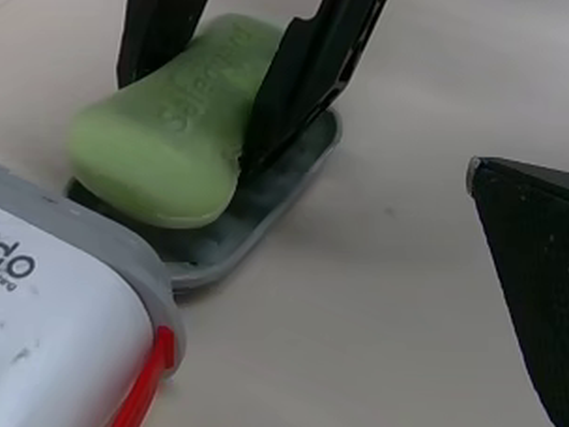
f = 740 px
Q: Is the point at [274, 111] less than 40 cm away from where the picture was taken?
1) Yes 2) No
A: 1
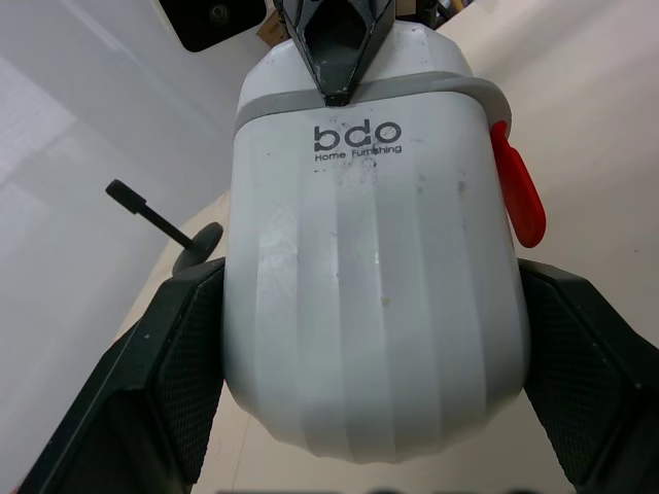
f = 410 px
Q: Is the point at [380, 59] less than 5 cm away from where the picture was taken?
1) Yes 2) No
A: 2
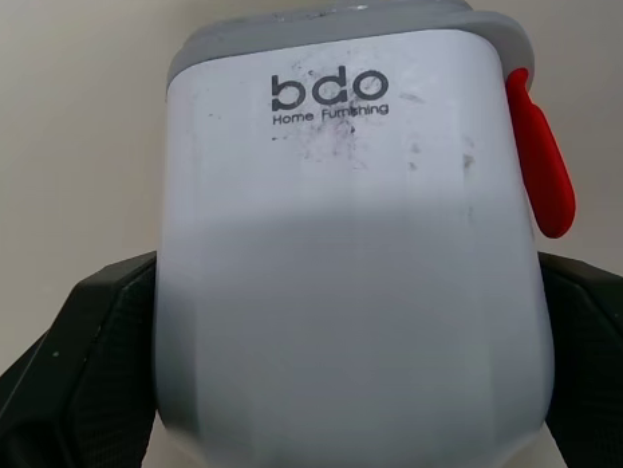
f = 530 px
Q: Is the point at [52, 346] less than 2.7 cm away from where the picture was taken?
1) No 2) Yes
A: 1
